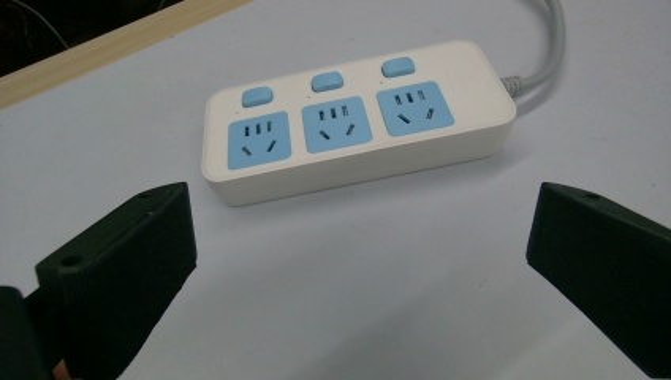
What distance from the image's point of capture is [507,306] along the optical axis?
0.152 meters

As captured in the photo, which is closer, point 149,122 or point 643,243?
point 643,243

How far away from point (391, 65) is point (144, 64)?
8.56 inches

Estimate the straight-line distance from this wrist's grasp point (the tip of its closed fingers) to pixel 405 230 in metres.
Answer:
0.073

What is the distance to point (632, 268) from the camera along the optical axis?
0.219 feet

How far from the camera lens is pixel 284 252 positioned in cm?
18.0

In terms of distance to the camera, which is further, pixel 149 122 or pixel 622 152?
pixel 149 122

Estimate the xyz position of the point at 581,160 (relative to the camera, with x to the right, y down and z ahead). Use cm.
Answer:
(13.2, -1.6, 18.4)

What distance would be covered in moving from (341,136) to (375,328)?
94 mm

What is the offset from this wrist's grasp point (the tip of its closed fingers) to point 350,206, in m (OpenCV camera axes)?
(-0.002, 0.007, 0.077)

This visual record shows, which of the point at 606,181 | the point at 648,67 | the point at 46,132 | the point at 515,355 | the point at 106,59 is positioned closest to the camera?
the point at 515,355

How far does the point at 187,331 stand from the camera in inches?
6.51

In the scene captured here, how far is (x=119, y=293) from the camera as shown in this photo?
0.064 meters

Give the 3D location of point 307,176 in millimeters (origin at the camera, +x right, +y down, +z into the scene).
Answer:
(-15, -7, 181)

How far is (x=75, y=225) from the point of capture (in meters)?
0.209

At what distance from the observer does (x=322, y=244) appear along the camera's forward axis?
179 millimetres

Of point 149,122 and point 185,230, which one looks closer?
point 185,230

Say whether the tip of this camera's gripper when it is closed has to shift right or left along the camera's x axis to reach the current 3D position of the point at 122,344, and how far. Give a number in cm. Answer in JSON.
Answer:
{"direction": "left", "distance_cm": 5.0}

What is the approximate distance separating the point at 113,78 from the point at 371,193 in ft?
0.804

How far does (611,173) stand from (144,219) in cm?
21.3

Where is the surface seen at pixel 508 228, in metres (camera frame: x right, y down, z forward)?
(0.086, 0.019, 0.170)

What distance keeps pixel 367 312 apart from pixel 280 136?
3.90 inches

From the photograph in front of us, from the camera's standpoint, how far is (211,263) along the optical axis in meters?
0.182

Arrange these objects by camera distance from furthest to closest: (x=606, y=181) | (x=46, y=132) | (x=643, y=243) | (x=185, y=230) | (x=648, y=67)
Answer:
(x=46, y=132)
(x=648, y=67)
(x=606, y=181)
(x=185, y=230)
(x=643, y=243)

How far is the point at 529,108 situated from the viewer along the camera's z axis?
0.207 metres

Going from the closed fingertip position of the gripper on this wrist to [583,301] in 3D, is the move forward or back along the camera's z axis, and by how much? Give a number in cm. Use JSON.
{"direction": "back", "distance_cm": 3.4}

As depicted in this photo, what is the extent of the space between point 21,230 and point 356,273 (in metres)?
0.211
